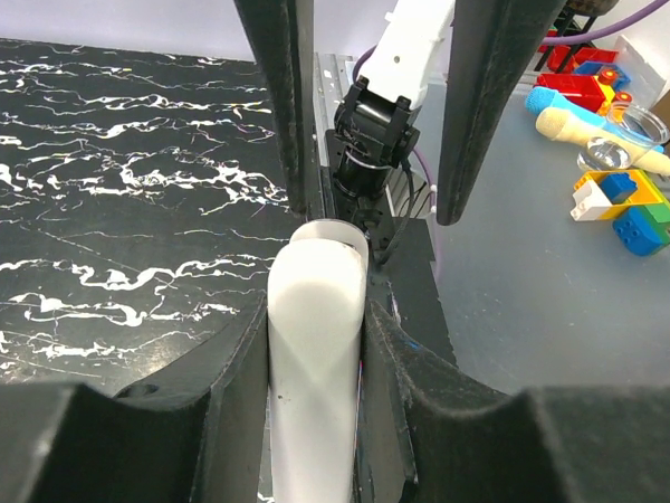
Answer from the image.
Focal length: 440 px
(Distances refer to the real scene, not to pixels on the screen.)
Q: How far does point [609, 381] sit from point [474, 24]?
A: It's about 49.5 cm.
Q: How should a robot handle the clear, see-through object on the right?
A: Grip it gently and avoid dropping it.
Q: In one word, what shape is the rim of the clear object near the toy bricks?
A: Round
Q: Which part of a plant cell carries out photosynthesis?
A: The chloroplast
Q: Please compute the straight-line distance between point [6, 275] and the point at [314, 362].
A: I'd say 41.4 cm.
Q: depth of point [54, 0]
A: It's 59.7 cm away.
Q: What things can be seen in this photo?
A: A white object between dark gripper fingers, another robot arm, a black surface with white veins, colourful toy bricks, blue and cream handled items, and clear round objects on a grey surface.
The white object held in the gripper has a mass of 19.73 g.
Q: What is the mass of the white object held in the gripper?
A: The white object held in the gripper has a mass of 19.73 g.
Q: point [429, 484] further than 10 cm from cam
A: No.
